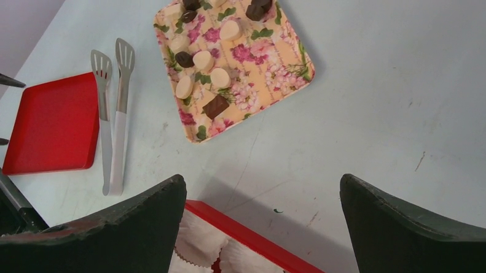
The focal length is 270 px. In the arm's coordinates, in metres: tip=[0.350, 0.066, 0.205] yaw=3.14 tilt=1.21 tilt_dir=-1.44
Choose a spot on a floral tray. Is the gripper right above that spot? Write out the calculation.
Floral tray: at (265, 58)
Spot straight below the gripper: (316, 206)
Offset right in the picture ~ -0.061 m
Offset up in the picture ~ 0.224 m
Picture right, in the arm's axes = (cos(yaw), sin(yaw)) = (cos(3.14), sin(3.14)) = (-1.000, 0.002)
Picture up, in the arm's axes = (-sin(yaw), cos(yaw)) = (-0.002, -1.000)
Move = offset right * picture right + offset up * picture up = -0.061 * (-1.000, 0.002) + 0.224 * (-0.002, -1.000) = (0.061, -0.224) m
New position = tip + move = (0.350, 0.066) + (0.061, -0.224) = (0.411, -0.158) m
Length of the move = sqrt(0.061**2 + (-0.224)**2) = 0.232 m
Lined up (within 0.02 m)? 0.232 >= 0.02, so no
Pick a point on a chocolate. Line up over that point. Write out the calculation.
Chocolate: at (215, 107)
Spot straight below the gripper: (316, 206)
Offset right in the picture ~ -0.136 m
Offset up in the picture ~ 0.150 m
Picture right, in the arm's axes = (cos(yaw), sin(yaw)) = (cos(3.14), sin(3.14)) = (-1.000, 0.002)
Picture up, in the arm's axes = (-sin(yaw), cos(yaw)) = (-0.002, -1.000)
Move = offset right * picture right + offset up * picture up = -0.136 * (-1.000, 0.002) + 0.150 * (-0.002, -1.000) = (0.136, -0.150) m
New position = tip + move = (0.350, 0.066) + (0.136, -0.150) = (0.486, -0.084) m
Length of the move = sqrt(0.136**2 + (-0.150)**2) = 0.202 m
Lined up before moving (within 0.02 m)? 0.202 >= 0.02, so no
